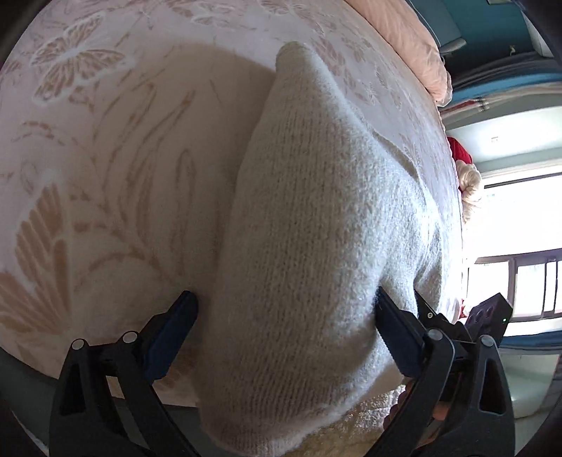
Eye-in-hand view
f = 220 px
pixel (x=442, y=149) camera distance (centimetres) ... 70.4
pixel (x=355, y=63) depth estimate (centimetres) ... 28.8
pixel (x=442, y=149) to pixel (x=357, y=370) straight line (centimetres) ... 99.8
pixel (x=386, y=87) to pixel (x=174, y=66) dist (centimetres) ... 45.3
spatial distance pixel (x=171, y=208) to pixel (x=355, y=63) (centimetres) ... 38.9
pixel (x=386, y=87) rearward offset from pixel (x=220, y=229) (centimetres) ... 24.5
